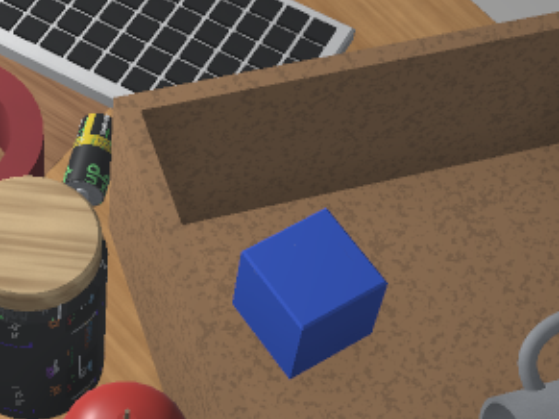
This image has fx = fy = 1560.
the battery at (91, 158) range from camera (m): 0.901
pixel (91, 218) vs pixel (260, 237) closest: pixel (91, 218)
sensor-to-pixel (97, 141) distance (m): 0.908
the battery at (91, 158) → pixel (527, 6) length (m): 1.513
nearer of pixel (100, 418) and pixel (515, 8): pixel (100, 418)
